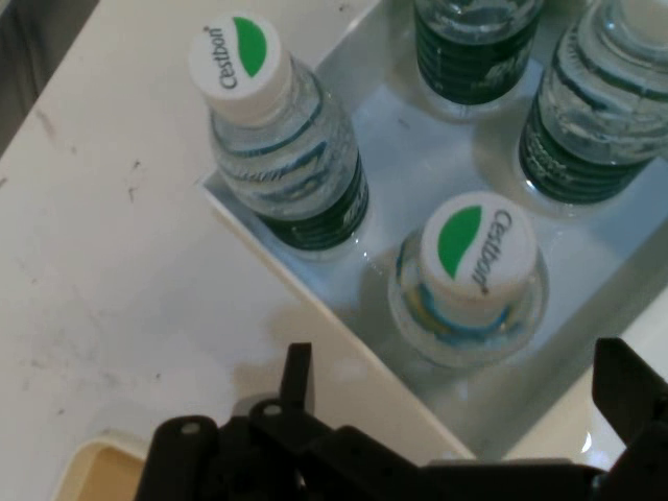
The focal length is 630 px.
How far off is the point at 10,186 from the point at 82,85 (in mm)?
84

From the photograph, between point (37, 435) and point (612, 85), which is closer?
point (612, 85)

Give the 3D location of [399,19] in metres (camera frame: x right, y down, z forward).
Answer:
(0.036, -0.129, 0.354)

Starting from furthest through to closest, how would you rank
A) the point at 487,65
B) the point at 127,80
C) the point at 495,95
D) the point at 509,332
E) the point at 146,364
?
the point at 127,80 > the point at 146,364 > the point at 495,95 > the point at 487,65 > the point at 509,332

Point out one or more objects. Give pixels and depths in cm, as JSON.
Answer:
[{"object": "cap", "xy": [477, 251], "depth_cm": 18.1}]

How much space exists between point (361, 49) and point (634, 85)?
158 millimetres

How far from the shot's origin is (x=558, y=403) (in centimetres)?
27.2

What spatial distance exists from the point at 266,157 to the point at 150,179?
0.660 ft

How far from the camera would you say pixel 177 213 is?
15.95 inches

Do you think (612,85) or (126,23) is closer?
(612,85)

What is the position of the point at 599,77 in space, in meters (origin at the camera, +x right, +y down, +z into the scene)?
(0.097, -0.063, 0.233)

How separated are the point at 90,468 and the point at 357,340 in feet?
0.615

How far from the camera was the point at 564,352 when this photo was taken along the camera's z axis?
34.8cm

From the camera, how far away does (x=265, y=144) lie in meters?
0.230

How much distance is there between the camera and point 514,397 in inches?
13.70

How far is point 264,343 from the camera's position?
1.237ft

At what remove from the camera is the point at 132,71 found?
1.423 ft

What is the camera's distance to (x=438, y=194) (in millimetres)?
379
